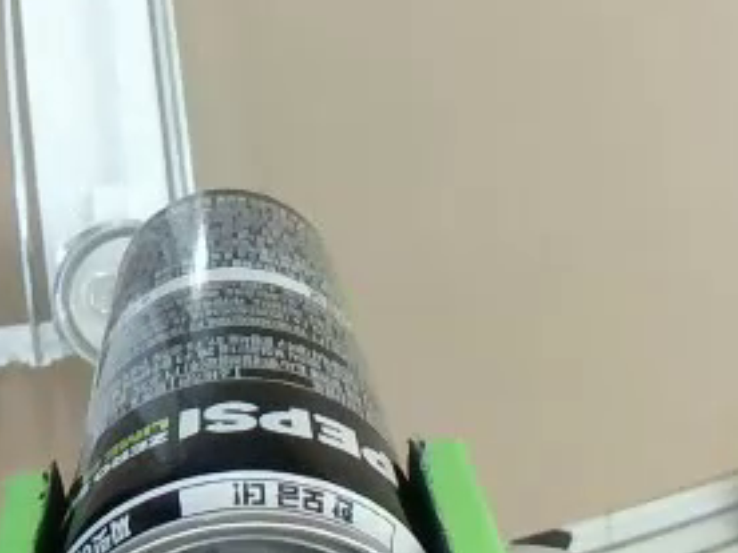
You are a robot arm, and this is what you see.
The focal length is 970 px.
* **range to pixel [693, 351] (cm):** 58.2
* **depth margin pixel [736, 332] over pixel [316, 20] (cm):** 8.7
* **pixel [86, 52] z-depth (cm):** 46.0
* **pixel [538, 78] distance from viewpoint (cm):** 54.5
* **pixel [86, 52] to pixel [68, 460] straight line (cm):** 20.7
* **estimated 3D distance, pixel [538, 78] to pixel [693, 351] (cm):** 19.3
